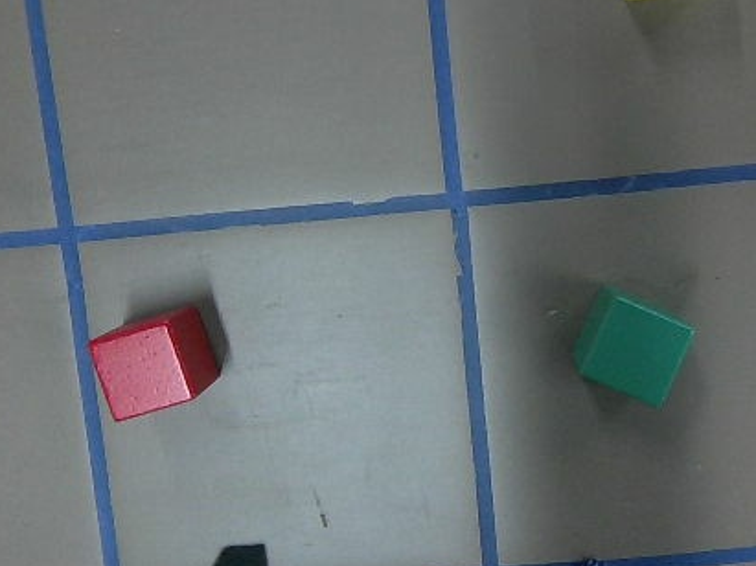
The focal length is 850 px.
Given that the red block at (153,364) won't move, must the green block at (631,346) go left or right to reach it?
Left
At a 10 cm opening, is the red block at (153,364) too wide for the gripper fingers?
No
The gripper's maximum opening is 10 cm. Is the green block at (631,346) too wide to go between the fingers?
No
